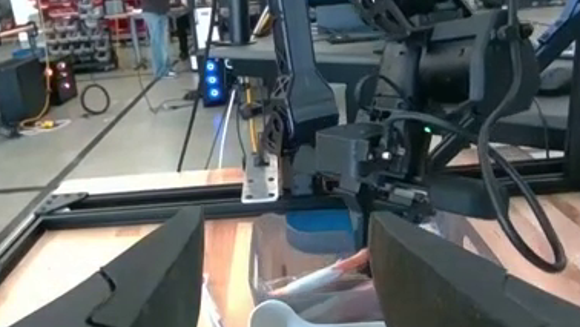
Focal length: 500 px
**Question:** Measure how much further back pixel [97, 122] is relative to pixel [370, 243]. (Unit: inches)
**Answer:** 159.4 inches.

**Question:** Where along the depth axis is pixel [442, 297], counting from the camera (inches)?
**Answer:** 3.1 inches.

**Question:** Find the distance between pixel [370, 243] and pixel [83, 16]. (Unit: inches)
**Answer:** 212.3 inches.

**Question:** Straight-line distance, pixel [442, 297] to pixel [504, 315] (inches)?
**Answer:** 0.5 inches.

